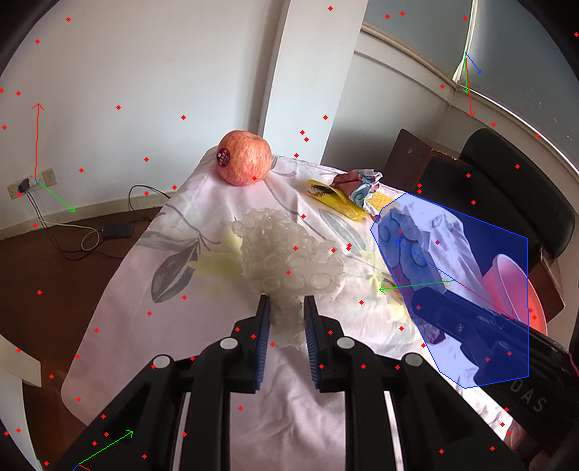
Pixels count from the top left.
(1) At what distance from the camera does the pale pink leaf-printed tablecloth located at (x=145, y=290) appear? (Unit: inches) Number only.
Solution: 6.7
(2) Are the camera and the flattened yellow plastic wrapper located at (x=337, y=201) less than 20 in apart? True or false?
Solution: true
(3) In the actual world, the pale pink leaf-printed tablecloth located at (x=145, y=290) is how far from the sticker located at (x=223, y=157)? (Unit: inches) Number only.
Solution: 7.7
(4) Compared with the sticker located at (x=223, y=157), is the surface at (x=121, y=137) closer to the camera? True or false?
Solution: false
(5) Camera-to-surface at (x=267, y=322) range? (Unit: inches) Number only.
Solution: 4.1
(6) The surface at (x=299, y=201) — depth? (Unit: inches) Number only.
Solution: 11.9
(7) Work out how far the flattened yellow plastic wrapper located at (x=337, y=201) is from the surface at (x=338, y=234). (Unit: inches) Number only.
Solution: 2.0
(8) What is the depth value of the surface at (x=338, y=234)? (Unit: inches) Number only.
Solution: 11.1
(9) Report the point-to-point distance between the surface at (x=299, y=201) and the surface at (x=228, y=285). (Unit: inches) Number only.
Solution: 6.2
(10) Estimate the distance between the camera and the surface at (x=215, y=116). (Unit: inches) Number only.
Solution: 29.0
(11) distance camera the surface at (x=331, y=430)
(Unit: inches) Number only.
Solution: 4.9
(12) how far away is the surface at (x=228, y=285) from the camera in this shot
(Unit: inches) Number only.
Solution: 7.9
